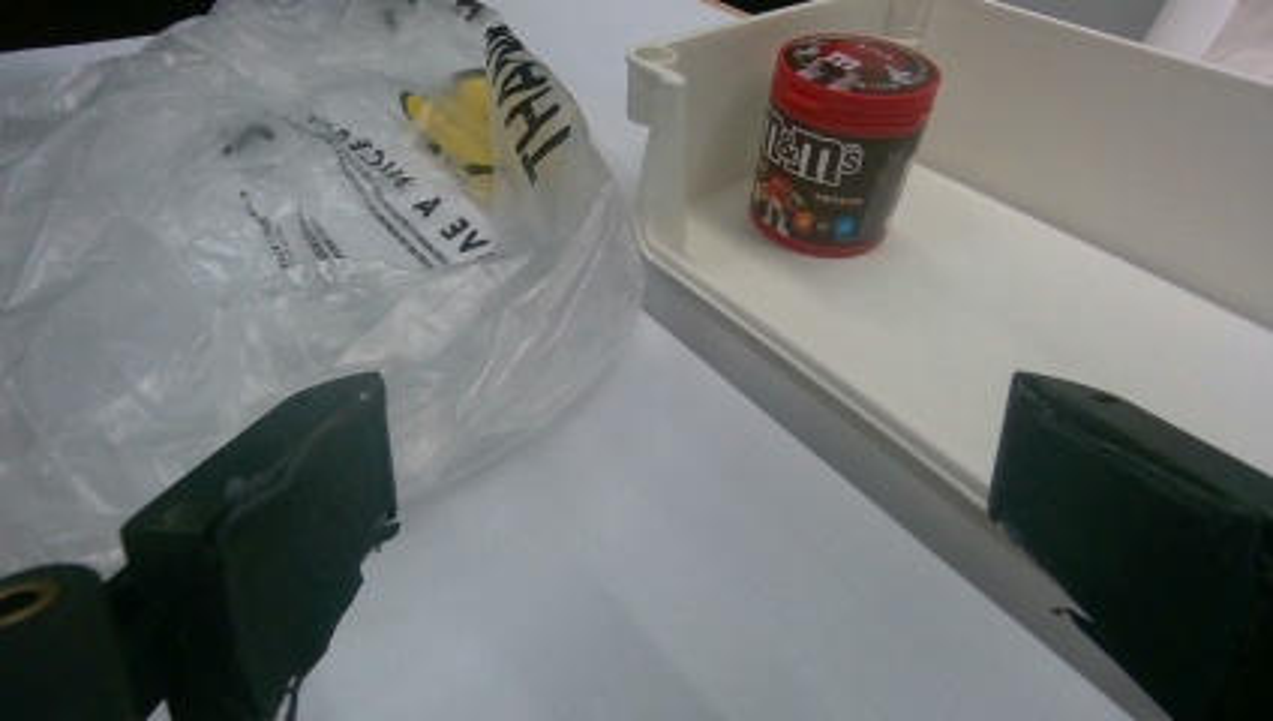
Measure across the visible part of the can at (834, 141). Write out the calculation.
Real size: about 5.9 cm
Edge pixels: (765, 129), (912, 155)
Size in the image = sqrt((912 - 765)^2 + (155 - 129)^2) = 149 px
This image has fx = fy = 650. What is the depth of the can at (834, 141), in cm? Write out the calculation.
Depth = focal length * real size / size in the image = 650 * 5.9 / 149 = 25.7 cm
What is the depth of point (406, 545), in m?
0.184
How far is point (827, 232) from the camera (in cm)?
27.7
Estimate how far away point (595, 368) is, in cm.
21.0
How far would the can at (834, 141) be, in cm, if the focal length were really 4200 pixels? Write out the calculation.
Depth = focal length * real size / size in the image = 4200 * 5.9 / 149 = 166.3 cm
